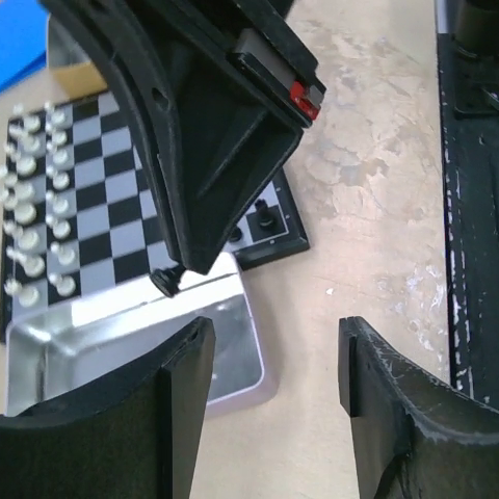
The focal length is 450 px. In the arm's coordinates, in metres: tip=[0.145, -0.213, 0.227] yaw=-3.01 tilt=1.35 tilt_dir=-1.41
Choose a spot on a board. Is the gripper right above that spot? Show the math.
Board: pixel (112, 238)
Spot straight below the gripper: (336, 427)
Offset right in the picture ≈ -0.201 m
Offset up in the picture ≈ 0.167 m
Picture right, in the arm's axes = (cos(yaw), sin(yaw)) = (cos(-3.01), sin(-3.01)) = (-0.991, -0.131)
Picture up, in the arm's axes = (-sin(yaw), cos(yaw)) = (0.131, -0.991)
Move = offset right × picture right + offset up × picture up = -0.201 × (-0.991, -0.131) + 0.167 × (0.131, -0.991) = (0.221, -0.139) m
Goal = tip + move = (0.145, -0.213) + (0.221, -0.139) = (0.366, -0.352) m
Length of the move = √(0.221² + (-0.139)²) = 0.261 m
Lined up (within 0.02 m)? 0.261 ≥ 0.02, so no
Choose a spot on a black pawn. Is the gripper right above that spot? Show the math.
Black pawn: pixel (164, 276)
Spot straight below the gripper: (336, 427)
Offset right in the picture ≈ -0.059 m
Offset up in the picture ≈ 0.039 m
Picture right, in the arm's axes = (cos(yaw), sin(yaw)) = (cos(-3.01), sin(-3.01)) = (-0.991, -0.131)
Picture up, in the arm's axes = (-sin(yaw), cos(yaw)) = (0.131, -0.991)
Move = offset right × picture right + offset up × picture up = -0.059 × (-0.991, -0.131) + 0.039 × (0.131, -0.991) = (0.064, -0.031) m
Goal = tip + move = (0.145, -0.213) + (0.064, -0.031) = (0.209, -0.244) m
Length of the move = √(0.064² + (-0.031)²) = 0.071 m
Lined up (within 0.02 m)? 0.071 ≥ 0.02, so no
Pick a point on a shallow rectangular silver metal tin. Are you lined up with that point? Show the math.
Shallow rectangular silver metal tin: pixel (92, 333)
Spot straight below the gripper: (336, 427)
Offset right in the picture ≈ -0.208 m
Offset up in the picture ≈ 0.080 m
Picture right, in the arm's axes = (cos(yaw), sin(yaw)) = (cos(-3.01), sin(-3.01)) = (-0.991, -0.131)
Picture up, in the arm's axes = (-sin(yaw), cos(yaw)) = (0.131, -0.991)
Move = offset right × picture right + offset up × picture up = -0.208 × (-0.991, -0.131) + 0.080 × (0.131, -0.991) = (0.217, -0.052) m
Goal = tip + move = (0.145, -0.213) + (0.217, -0.052) = (0.362, -0.265) m
Length of the move = √(0.217² + (-0.052)²) = 0.223 m
Lined up (within 0.02 m)? 0.223 ≥ 0.02, so no
